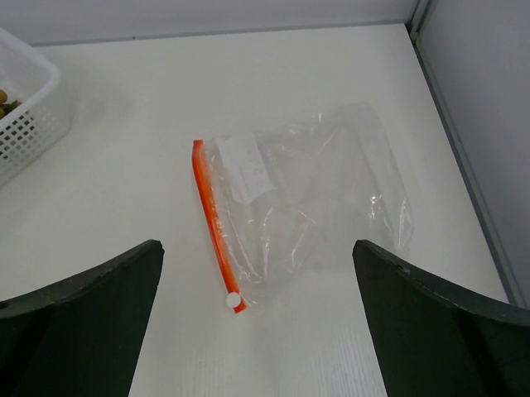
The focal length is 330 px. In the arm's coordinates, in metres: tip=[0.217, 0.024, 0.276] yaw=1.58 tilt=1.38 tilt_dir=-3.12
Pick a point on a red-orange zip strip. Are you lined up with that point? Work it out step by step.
Red-orange zip strip: pixel (230, 289)
Spot straight below the gripper: (269, 327)
Error right in the image ≈ -0.044 m
Error up in the image ≈ 0.036 m
Image right, in the arm's axes = (cos(yaw), sin(yaw)) = (cos(1.58), sin(1.58)) = (-0.009, 1.000)
Image up, in the arm's axes = (-sin(yaw), cos(yaw)) = (-1.000, -0.009)
Move = error right × image right + error up × image up = -0.044 × (-0.009, 1.000) + 0.036 × (-1.000, -0.009) = (-0.036, -0.044) m
Target = tip + move = (0.217, 0.024) + (-0.036, -0.044) = (0.181, -0.020) m
Length of the move = √((-0.036)² + (-0.044)²) = 0.057 m
Lined up (within 0.02 m)? 0.057 ≥ 0.02, so no
